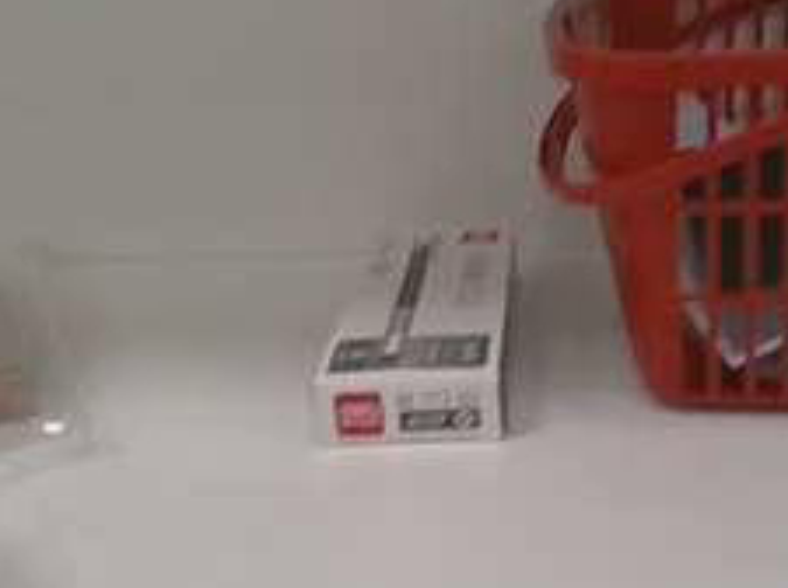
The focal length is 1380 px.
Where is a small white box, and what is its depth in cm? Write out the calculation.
Pixel: (415, 355)
Edges: (330, 336), (502, 336)
Size in the image = 502 − 330 = 172 px
Physical size ≈ 5.7 cm
Depth = focal length × physical size / size in the image = 1380 × 5.7 / 172 = 45.7 cm
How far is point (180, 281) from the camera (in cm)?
57.7
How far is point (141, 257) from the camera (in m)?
0.61
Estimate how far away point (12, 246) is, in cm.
61.6
